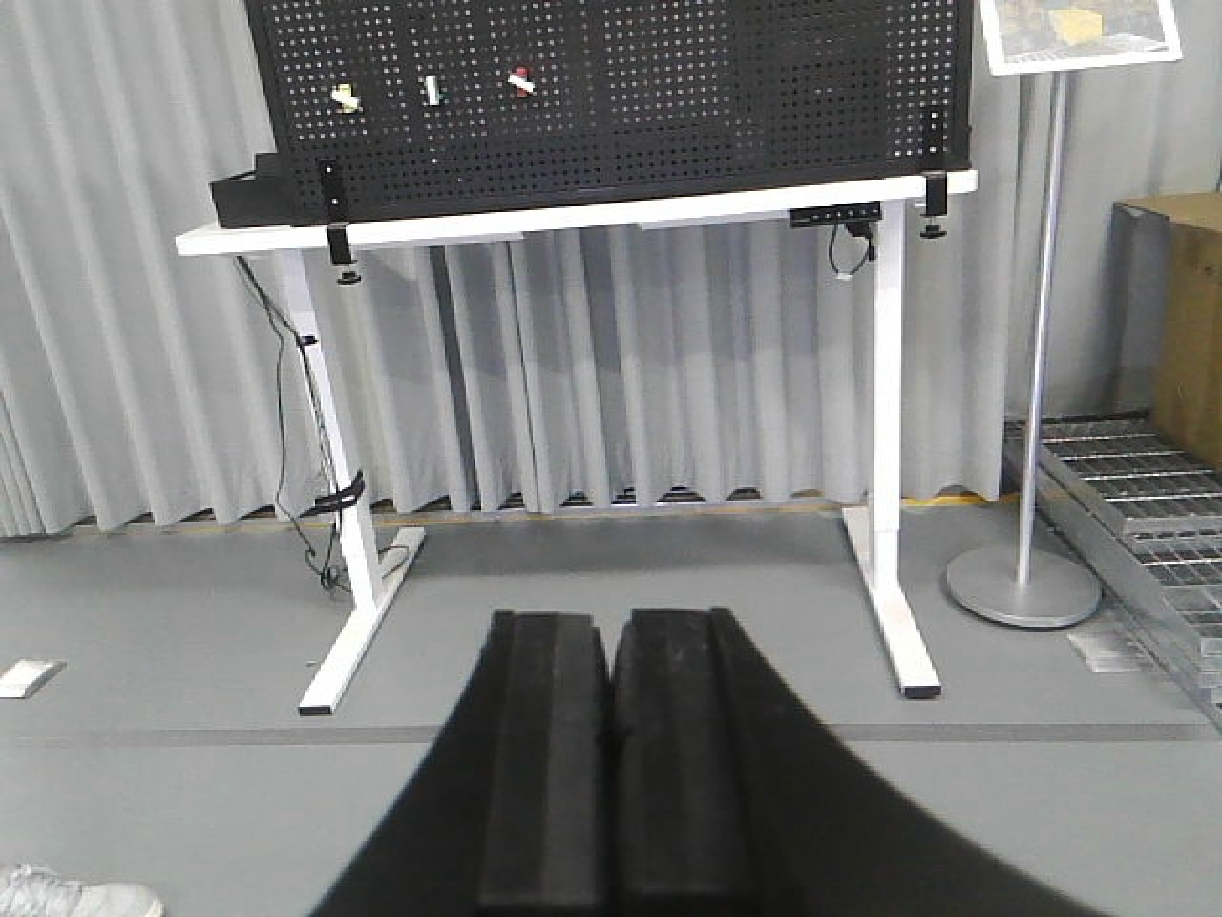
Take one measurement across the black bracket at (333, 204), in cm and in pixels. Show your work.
Actual size ~ 17.7 cm
Endpoints: (326, 162), (348, 284)
Size in the image = sqrt((348 - 326)**2 + (284 - 162)**2) = 124 px
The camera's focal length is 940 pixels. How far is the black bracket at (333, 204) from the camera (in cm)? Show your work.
Depth = focal length * actual size / size in the image = 940 * 17.7 / 124 = 134.2 cm
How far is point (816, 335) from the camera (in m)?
2.12
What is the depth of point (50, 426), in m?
2.36
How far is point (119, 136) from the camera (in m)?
2.05
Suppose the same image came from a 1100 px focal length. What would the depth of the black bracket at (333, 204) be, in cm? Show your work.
Depth = focal length * actual size / size in the image = 1100 * 17.7 / 124 = 157.0 cm
